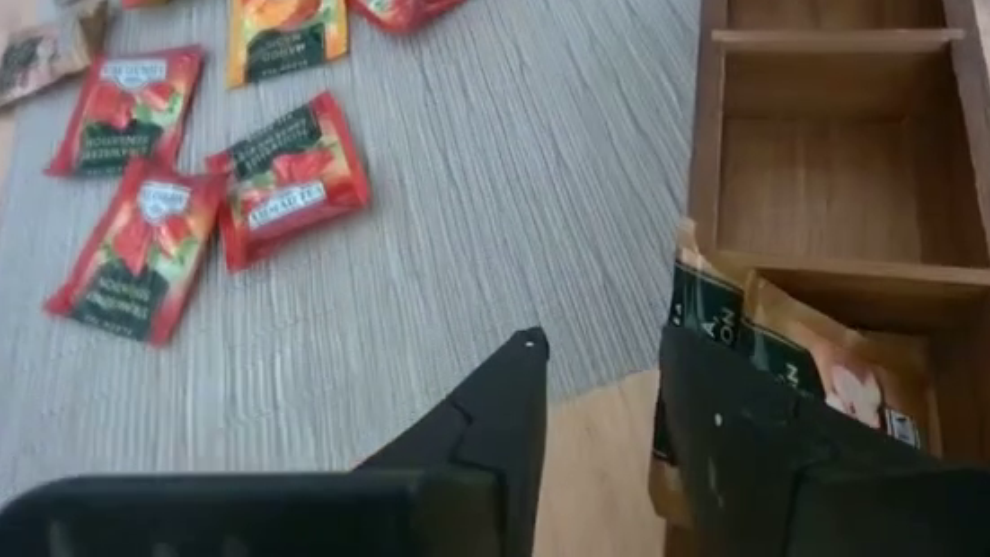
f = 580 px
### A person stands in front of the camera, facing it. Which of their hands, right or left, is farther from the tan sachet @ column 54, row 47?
left

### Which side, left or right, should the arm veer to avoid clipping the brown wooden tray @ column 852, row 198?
left

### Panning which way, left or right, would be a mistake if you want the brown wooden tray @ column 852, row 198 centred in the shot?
left

